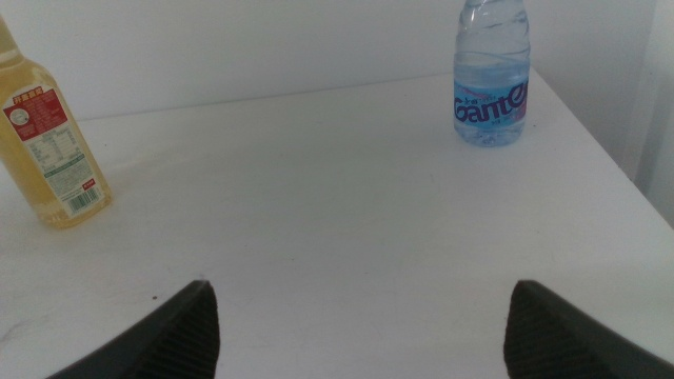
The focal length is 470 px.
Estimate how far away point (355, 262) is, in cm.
34.5
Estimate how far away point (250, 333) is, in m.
0.30
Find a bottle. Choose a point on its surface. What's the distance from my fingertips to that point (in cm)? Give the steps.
Where the fingertips would meet: at (359, 320), depth ≈ 11.9 cm
Bottle: at (492, 37), depth ≈ 40.1 cm
Ahead = object depth − fingertip depth = 40.1 − 11.9 = 28.2 cm
Right of the fingertips ≈ 12.9 cm
Down from the fingertips ≈ -16.2 cm
Straight-line distance = √(ahead² + right² + down²) = √(28.2² + 12.9² + (-16.2)²) = 35.0 cm
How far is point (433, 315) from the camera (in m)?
0.30
